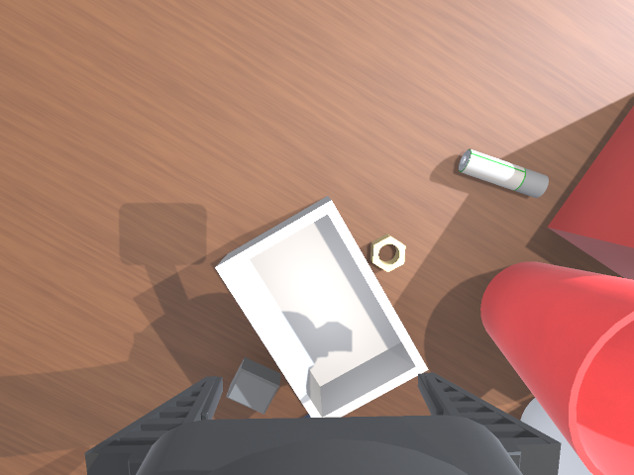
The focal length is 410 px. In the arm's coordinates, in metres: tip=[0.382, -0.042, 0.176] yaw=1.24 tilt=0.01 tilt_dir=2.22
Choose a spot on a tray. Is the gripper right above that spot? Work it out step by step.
Tray: at (321, 312)
Going straight down, the gripper lands at: (314, 293)
Error right in the picture ~ 0.004 m
Error up in the picture ~ -0.012 m
Picture right, in the arm's axes = (cos(yaw), sin(yaw)) = (cos(1.24), sin(1.24)) = (0.325, 0.946)
Picture up, in the arm's axes = (-sin(yaw), cos(yaw)) = (-0.946, 0.325)
Move = error right * picture right + error up * picture up = 0.004 * (0.325, 0.946) + (-0.012) * (-0.946, 0.325) = (0.013, 0.000) m
New position = tip + move = (0.382, -0.042) + (0.013, 0.000) = (0.395, -0.042) m
Length of the move = sqrt(0.013**2 + 0.000**2) = 0.013 m
Lined up (within 0.02 m)? 0.013 < 0.02, so yes
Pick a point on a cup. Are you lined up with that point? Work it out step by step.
Cup: at (560, 348)
Going straight down, the gripper lands at: (314, 293)
Error right in the picture ~ 0.099 m
Error up in the picture ~ 0.003 m
Picture right, in the arm's axes = (cos(yaw), sin(yaw)) = (cos(1.24), sin(1.24)) = (0.325, 0.946)
Picture up, in the arm's axes = (-sin(yaw), cos(yaw)) = (-0.946, 0.325)
Move = error right * picture right + error up * picture up = 0.099 * (0.325, 0.946) + 0.003 * (-0.946, 0.325) = (0.029, 0.095) m
New position = tip + move = (0.382, -0.042) + (0.029, 0.095) = (0.411, 0.053) m
Length of the move = sqrt(0.029**2 + 0.095**2) = 0.099 m
Lined up (within 0.02 m)? 0.099 >= 0.02, so no
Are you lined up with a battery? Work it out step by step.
Battery: at (503, 173)
Going straight down, the gripper lands at: (314, 293)
Error right in the picture ~ 0.110 m
Error up in the picture ~ 0.074 m
Picture right, in the arm's axes = (cos(yaw), sin(yaw)) = (cos(1.24), sin(1.24)) = (0.325, 0.946)
Picture up, in the arm's axes = (-sin(yaw), cos(yaw)) = (-0.946, 0.325)
Move = error right * picture right + error up * picture up = 0.110 * (0.325, 0.946) + 0.074 * (-0.946, 0.325) = (-0.034, 0.128) m
New position = tip + move = (0.382, -0.042) + (-0.034, 0.128) = (0.348, 0.086) m
Length of the move = sqrt((-0.034)**2 + 0.128**2) = 0.132 m
Lined up (within 0.02 m)? 0.132 >= 0.02, so no
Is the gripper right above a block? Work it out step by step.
Block: at (254, 385)
Going straight down, the gripper lands at: (314, 293)
Error right in the picture ~ -0.038 m
Error up in the picture ~ -0.053 m
Picture right, in the arm's axes = (cos(yaw), sin(yaw)) = (cos(1.24), sin(1.24)) = (0.325, 0.946)
Picture up, in the arm's axes = (-sin(yaw), cos(yaw)) = (-0.946, 0.325)
Move = error right * picture right + error up * picture up = -0.038 * (0.325, 0.946) + (-0.053) * (-0.946, 0.325) = (0.038, -0.053) m
New position = tip + move = (0.382, -0.042) + (0.038, -0.053) = (0.420, -0.095) m
Length of the move = sqrt(0.038**2 + (-0.053)**2) = 0.065 m
Lined up (within 0.02 m)? 0.065 >= 0.02, so no
